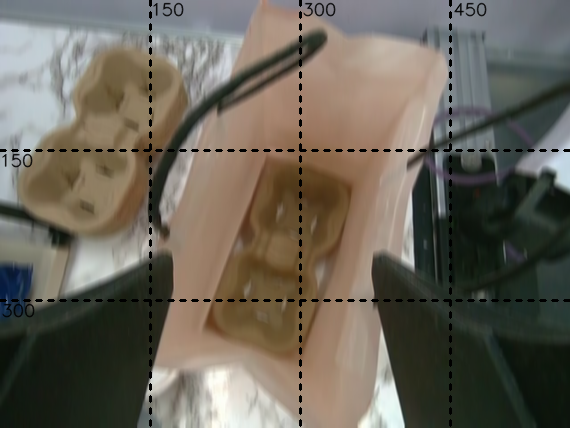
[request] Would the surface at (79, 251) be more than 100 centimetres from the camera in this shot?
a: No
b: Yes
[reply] a: No
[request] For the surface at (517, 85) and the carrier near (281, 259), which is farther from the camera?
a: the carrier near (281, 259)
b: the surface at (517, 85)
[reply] b: the surface at (517, 85)
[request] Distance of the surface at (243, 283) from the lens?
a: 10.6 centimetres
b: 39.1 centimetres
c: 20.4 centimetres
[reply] b: 39.1 centimetres
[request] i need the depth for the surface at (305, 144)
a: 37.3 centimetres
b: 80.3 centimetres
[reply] a: 37.3 centimetres
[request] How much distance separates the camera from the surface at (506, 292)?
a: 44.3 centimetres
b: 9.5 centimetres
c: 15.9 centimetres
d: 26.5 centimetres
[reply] a: 44.3 centimetres
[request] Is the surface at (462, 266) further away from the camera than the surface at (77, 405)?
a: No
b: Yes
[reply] b: Yes
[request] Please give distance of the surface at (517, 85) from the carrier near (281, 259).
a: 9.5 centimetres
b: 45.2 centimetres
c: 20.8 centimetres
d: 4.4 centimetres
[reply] b: 45.2 centimetres
